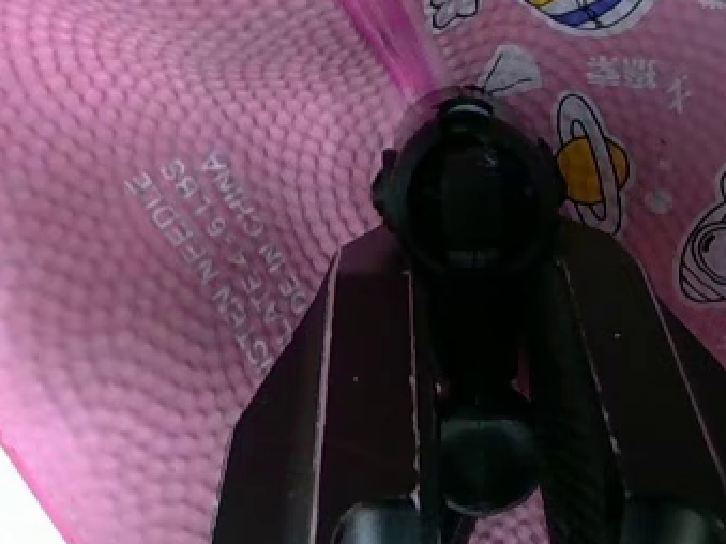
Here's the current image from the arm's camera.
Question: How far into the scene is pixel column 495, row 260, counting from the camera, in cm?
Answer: ~8.3 centimeters.

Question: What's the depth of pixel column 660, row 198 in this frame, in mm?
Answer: ~92 millimeters.

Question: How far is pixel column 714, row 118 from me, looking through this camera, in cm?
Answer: ~8.7 centimeters.

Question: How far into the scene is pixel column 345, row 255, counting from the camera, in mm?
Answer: ~82 millimeters.

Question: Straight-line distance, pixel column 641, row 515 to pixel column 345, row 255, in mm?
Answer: ~35 millimeters.

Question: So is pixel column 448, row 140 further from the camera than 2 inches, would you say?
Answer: Yes.

